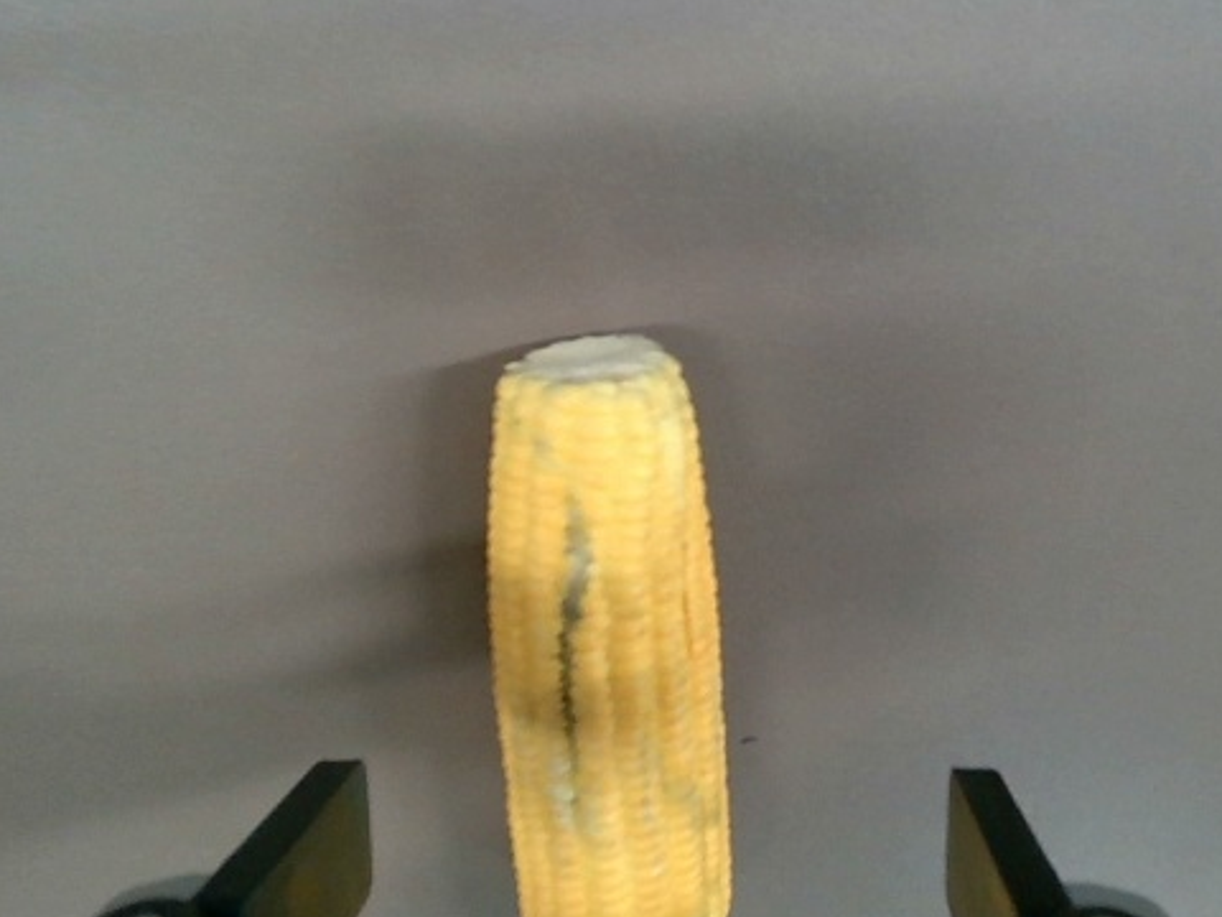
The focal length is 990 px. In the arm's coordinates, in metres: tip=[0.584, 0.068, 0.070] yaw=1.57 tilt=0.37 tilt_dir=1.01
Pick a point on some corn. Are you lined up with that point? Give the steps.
Corn: pixel (612, 681)
Where the gripper would land: (623, 689)
Error right in the image ≈ -0.002 m
Error up in the image ≈ 0.002 m
Image right, in the arm's axes = (cos(yaw), sin(yaw)) = (cos(1.57), sin(1.57)) = (0.001, 1.000)
Image up, in the arm's axes = (-sin(yaw), cos(yaw)) = (-1.000, 0.001)
Move = error right · image right + error up · image up = -0.002 · (0.001, 1.000) + 0.002 · (-1.000, 0.001) = (-0.002, -0.002) m
Target = tip + move = (0.584, 0.068) + (-0.002, -0.002) = (0.582, 0.066) m
Length of the move = √((-0.002)² + (-0.002)²) = 0.003 m
Lined up (within 0.02 m)? 0.003 < 0.02, so yes
